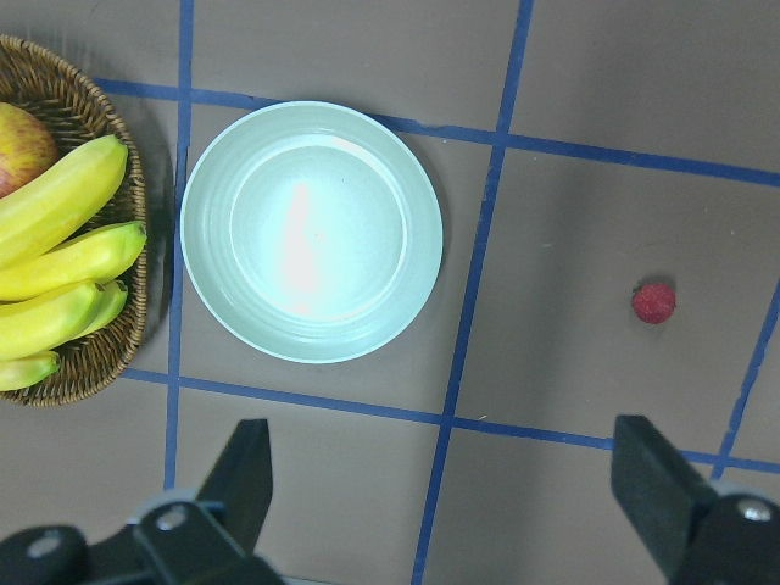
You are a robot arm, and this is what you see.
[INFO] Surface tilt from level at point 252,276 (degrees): 11
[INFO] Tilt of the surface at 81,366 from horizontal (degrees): 32
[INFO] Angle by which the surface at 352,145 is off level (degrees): 24
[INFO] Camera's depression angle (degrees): 73
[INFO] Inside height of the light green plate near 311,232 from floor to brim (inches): 0.7
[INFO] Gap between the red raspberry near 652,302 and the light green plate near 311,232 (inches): 6.0
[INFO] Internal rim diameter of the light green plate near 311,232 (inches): 7.3
